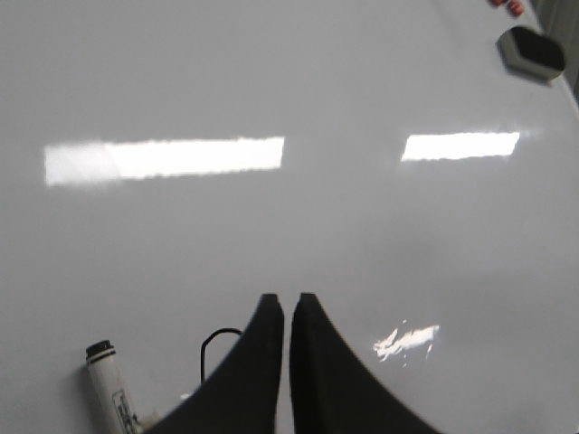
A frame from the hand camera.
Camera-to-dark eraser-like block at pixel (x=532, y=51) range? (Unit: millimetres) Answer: About 625 mm.
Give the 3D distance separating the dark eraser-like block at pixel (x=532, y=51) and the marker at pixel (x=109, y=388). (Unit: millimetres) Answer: The distance is about 654 mm.
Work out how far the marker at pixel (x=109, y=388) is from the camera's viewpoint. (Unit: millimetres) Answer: Maybe 243 mm.
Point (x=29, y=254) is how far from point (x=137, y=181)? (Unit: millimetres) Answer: It comes to 81 mm.
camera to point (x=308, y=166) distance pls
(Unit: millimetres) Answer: 388 mm.
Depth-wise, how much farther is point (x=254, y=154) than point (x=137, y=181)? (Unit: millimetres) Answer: It's 54 mm farther away.
